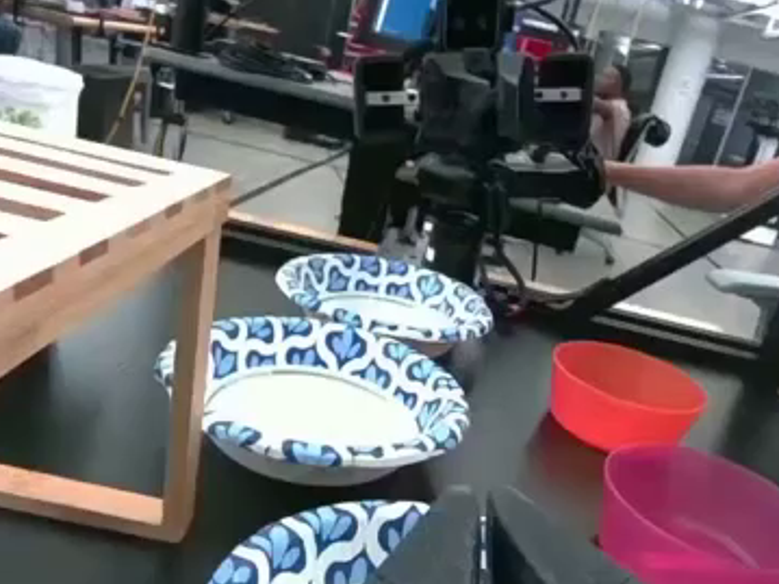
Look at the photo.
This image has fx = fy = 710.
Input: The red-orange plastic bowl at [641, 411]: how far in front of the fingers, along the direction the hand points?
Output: The red-orange plastic bowl at [641, 411] is 36.3 cm ahead.
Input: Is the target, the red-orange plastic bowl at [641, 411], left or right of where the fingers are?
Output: I'd say right.
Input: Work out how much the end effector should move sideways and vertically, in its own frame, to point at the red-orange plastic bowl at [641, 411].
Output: The sideways and vertical offset from the gripper's axis to the red-orange plastic bowl at [641, 411] is 14.5 cm right and 12.4 cm down.
